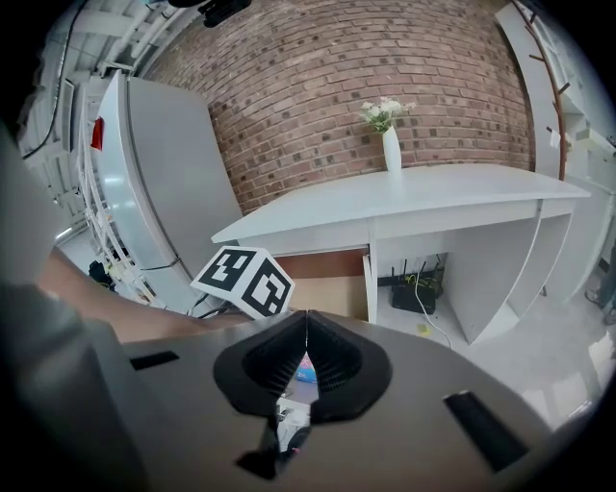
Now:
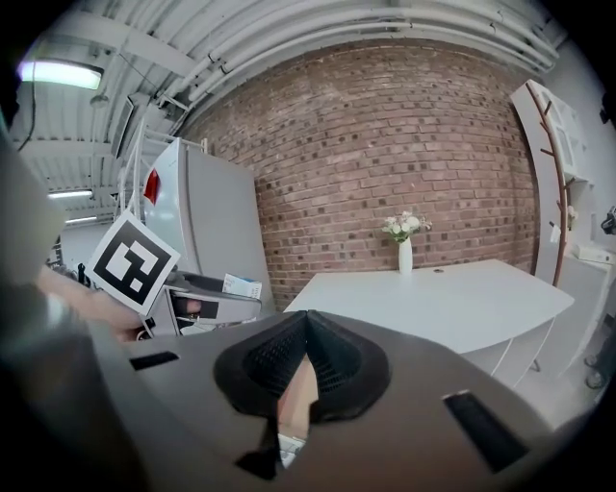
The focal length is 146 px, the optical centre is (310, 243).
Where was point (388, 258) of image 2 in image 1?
[372, 157]
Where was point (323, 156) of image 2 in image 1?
[281, 60]
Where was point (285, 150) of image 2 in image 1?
[238, 66]
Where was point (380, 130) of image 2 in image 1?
[344, 29]
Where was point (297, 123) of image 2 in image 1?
[250, 39]
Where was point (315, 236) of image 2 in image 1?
[283, 147]
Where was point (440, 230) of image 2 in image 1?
[427, 125]
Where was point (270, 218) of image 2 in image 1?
[231, 141]
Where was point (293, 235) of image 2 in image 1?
[258, 152]
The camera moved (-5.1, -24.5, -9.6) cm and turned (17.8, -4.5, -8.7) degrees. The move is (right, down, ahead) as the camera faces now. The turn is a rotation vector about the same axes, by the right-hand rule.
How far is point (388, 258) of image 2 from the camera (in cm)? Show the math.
In image 1: (372, 157)
Lens distortion: too large to triangulate
Depth ≈ 78.8 cm
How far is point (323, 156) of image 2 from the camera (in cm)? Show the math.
In image 1: (281, 60)
Lens distortion: too large to triangulate
Depth ≈ 80.5 cm
